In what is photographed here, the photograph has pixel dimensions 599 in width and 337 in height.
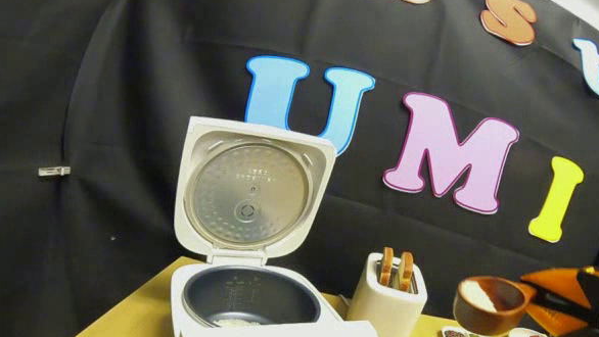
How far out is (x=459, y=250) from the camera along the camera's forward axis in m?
0.814

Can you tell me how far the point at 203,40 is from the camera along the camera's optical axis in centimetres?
81.7

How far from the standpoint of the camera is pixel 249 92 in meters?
0.827

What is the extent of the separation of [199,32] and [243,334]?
2.810 feet

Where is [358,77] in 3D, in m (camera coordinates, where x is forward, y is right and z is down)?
(0.823, 0.152, -0.278)

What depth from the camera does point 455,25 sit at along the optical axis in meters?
0.804

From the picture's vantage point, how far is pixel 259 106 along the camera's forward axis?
82.9cm

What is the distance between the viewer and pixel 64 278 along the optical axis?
78.8 centimetres

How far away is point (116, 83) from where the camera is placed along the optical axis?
0.812m

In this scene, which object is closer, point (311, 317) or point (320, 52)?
point (311, 317)

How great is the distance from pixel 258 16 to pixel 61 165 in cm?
72.8

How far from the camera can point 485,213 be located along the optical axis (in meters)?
0.808

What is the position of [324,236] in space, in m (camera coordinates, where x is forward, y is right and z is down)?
(0.835, 0.067, 0.200)

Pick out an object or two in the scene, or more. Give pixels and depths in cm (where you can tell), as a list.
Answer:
- wooden spoon (487, 301)
- white toaster (387, 311): 50.2 cm

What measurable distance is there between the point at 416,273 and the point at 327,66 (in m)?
0.608

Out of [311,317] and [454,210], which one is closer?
[311,317]

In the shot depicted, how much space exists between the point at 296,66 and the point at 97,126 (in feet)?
1.902
